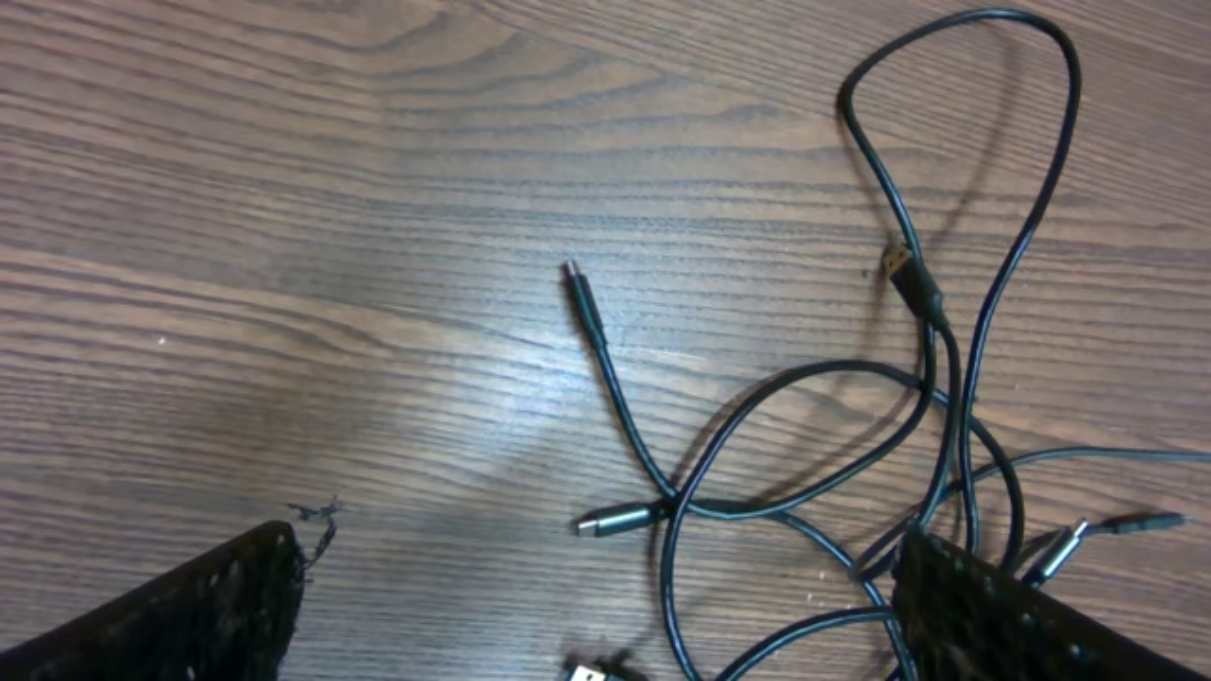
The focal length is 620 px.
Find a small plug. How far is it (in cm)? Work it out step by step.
Position in the image: (905, 271)
Edges: (892, 249), (943, 326)
Apparent size = sqrt((943 - 892)**2 + (326 - 249)**2) = 92 px
Real size ~ 4.2 cm
Depth = focal length * real size / apparent size = 620 * 4.2 / 92 = 28.3 cm
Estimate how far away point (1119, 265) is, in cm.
32.3
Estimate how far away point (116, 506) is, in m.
0.202
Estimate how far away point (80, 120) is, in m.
0.207
